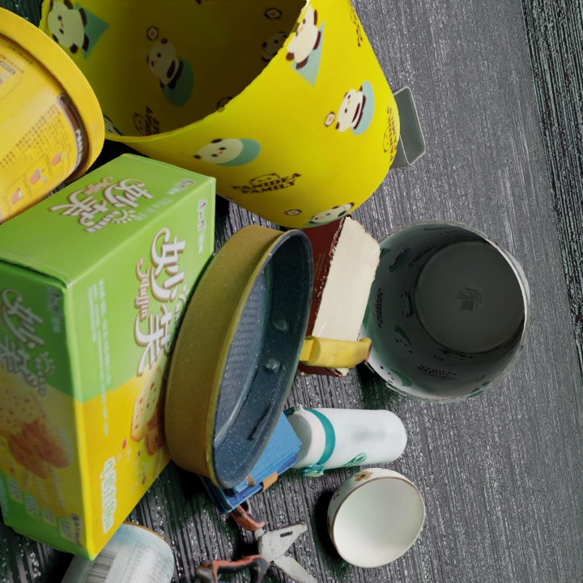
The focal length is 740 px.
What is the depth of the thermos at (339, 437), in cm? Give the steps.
Edges: (301, 443), (406, 429)
True span across the line of sight ≈ 11.9 cm
Span in pixels = √((406 - 301)² + (443 - 429)²) = 106 px
Distance from the camera = focal length × true span / span in pixels = 740 × 11.9 / 106 = 83.1 cm
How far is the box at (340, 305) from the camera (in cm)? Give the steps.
Edges: (344, 217), (339, 377)
True span across the line of sight ≈ 17.3 cm
Span in pixels = √((344 - 339)² + (377 - 217)²) = 160 px
Distance from the camera = focal length × true span / span in pixels = 740 × 17.3 / 160 = 80.0 cm
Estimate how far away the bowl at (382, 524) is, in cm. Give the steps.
Edges: (375, 467), (375, 567)
True span across the line of sight ≈ 11.4 cm
Span in pixels = 567 - 467 = 100 px
Distance from the camera = focal length × true span / span in pixels = 740 × 11.4 / 100 = 84.4 cm
